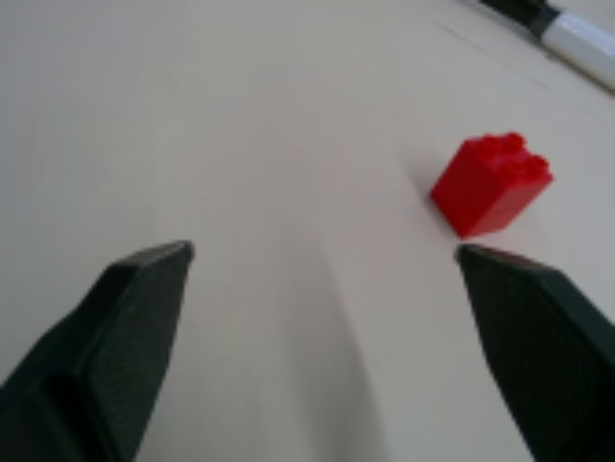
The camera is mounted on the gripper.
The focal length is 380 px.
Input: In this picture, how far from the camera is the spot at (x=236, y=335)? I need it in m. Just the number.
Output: 0.127
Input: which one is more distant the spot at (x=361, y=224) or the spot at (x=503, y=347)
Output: spot at (x=361, y=224)
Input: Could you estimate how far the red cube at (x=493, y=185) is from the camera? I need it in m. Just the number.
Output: 0.166
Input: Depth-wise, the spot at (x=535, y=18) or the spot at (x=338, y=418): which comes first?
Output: spot at (x=338, y=418)
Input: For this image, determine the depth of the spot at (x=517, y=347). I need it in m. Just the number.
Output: 0.073
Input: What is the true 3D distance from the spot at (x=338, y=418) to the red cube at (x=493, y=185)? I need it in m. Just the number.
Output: 0.117
